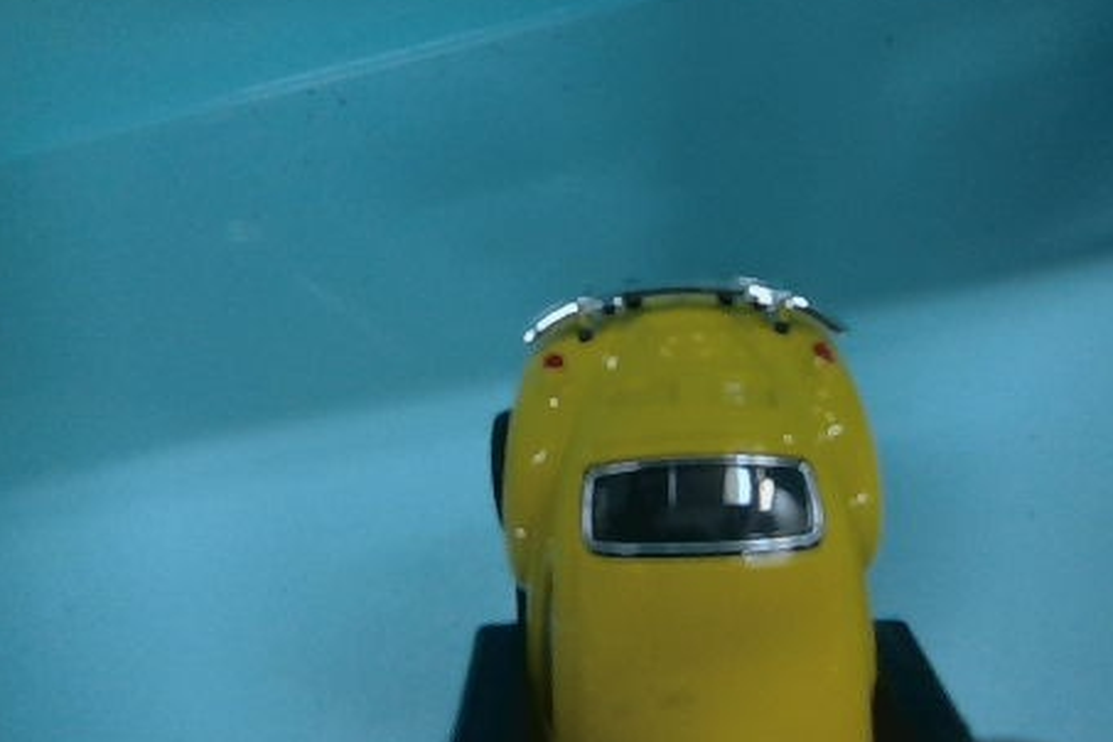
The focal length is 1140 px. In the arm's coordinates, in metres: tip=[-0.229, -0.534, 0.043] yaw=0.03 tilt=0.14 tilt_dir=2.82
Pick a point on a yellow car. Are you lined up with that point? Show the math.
Yellow car: pixel (686, 480)
Spot straight below the gripper: (693, 697)
Error right in the image ≈ 0.001 m
Error up in the image ≈ 0.036 m
Image right, in the arm's axes = (cos(yaw), sin(yaw)) = (cos(0.03), sin(0.03)) = (1.000, 0.030)
Image up, in the arm's axes = (-sin(yaw), cos(yaw)) = (-0.030, 1.000)
Move = error right × image right + error up × image up = 0.001 × (1.000, 0.030) + 0.036 × (-0.030, 1.000) = (0.000, 0.036) m
Goal = tip + move = (-0.229, -0.534) + (0.000, 0.036) = (-0.229, -0.498) m
Length of the move = √(0.000² + 0.036²) = 0.036 m
Lined up (within 0.02 m)? 0.036 ≥ 0.02, so no
